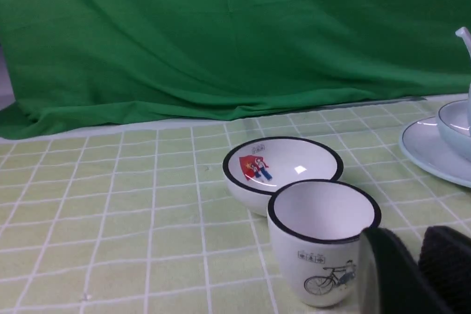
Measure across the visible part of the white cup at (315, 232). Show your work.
Physical span ~ 8.8 cm
Edges: (292, 291), (336, 181)
Apparent span = sqrt((336 - 292)**2 + (291 - 181)**2) = 118 px
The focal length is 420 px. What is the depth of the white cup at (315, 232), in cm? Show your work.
Depth = focal length * physical span / apparent span = 420 * 8.8 / 118 = 31.3 cm
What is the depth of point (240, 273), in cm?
34.7
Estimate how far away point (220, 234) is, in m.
0.39
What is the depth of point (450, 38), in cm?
63.7
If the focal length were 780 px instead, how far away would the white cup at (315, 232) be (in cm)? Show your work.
Depth = focal length * physical span / apparent span = 780 * 8.8 / 118 = 58.2 cm
